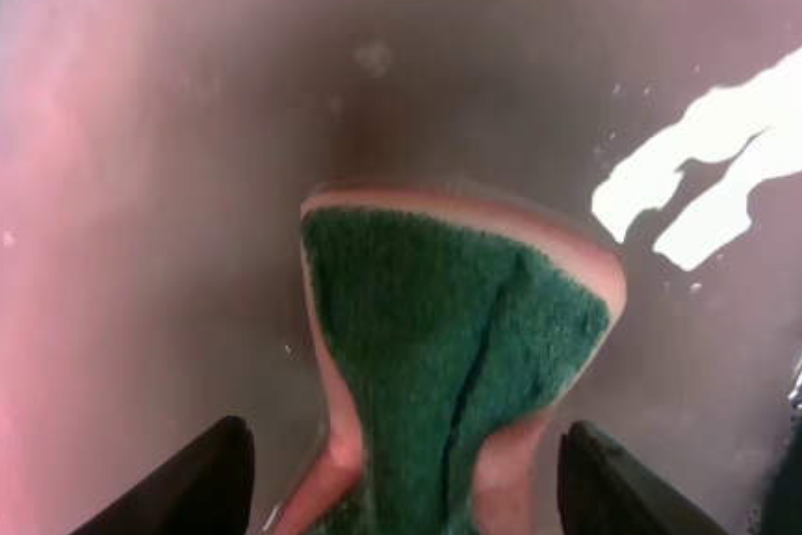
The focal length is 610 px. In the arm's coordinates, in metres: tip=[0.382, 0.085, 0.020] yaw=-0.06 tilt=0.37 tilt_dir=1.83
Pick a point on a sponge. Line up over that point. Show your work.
Sponge: pixel (461, 326)
Going straight down, the gripper lands at: (400, 449)
Error right in the image ≈ 0.009 m
Error up in the image ≈ 0.021 m
Image right, in the arm's axes = (cos(yaw), sin(yaw)) = (cos(-0.06), sin(-0.06)) = (0.998, -0.060)
Image up, in the arm's axes = (-sin(yaw), cos(yaw)) = (0.060, 0.998)
Move = error right * image right + error up * image up = 0.009 * (0.998, -0.060) + 0.021 * (0.060, 0.998) = (0.010, 0.020) m
Goal = tip + move = (0.382, 0.085) + (0.010, 0.020) = (0.392, 0.105) m
Length of the move = sqrt(0.010^2 + 0.020^2) = 0.022 m
Lined up to begin with (within 0.02 m)? 0.022 >= 0.02, so no
